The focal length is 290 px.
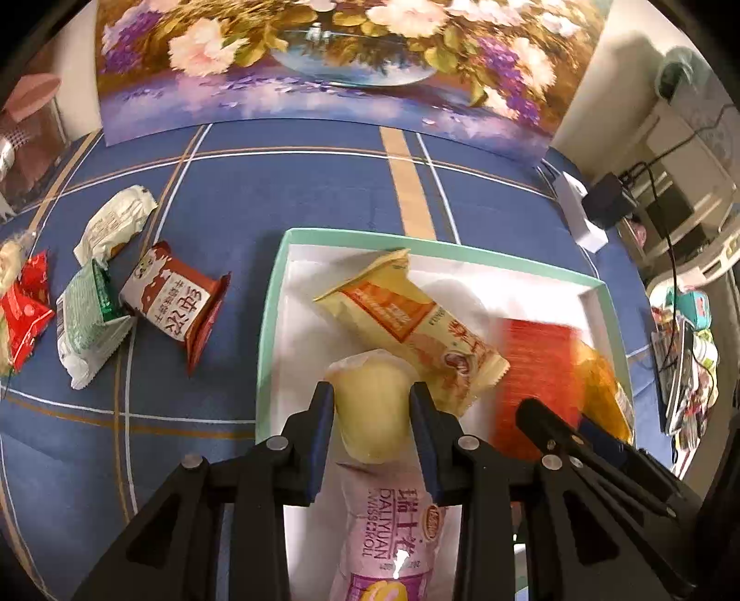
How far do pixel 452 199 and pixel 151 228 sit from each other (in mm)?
263

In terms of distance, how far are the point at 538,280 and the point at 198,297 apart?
250 mm

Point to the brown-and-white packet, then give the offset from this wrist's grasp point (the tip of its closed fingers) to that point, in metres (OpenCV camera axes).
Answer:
[174,303], offset (-0.106, -0.042, -0.002)

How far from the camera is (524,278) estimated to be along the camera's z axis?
206mm

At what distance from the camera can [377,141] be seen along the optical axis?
25.5 cm

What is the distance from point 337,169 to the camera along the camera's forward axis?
0.224 meters

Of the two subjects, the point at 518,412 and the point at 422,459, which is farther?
the point at 518,412

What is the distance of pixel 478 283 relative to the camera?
0.667 feet

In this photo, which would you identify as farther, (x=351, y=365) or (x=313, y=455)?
(x=351, y=365)

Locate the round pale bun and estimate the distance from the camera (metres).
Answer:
(373, 407), 0.112 metres

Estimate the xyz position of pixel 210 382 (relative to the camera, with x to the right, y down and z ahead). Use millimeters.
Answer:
(-90, 37, 141)

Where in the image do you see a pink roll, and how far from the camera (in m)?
(393, 546), 0.094 m

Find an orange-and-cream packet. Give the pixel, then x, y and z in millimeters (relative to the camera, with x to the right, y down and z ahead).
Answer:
[412,324], at (21, 3, 135)

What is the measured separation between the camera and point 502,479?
0.060 metres

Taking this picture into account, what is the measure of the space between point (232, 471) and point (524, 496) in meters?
0.087

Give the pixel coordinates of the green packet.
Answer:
(88, 324)

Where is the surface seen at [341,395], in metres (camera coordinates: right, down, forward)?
(-0.012, 0.034, 0.119)

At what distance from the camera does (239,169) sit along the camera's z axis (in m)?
0.204

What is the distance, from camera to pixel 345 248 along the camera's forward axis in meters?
0.170

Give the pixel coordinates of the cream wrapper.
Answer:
[116,222]

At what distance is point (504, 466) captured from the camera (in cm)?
6.5

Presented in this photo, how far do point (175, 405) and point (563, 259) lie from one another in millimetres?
366

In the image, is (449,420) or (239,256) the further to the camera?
(239,256)
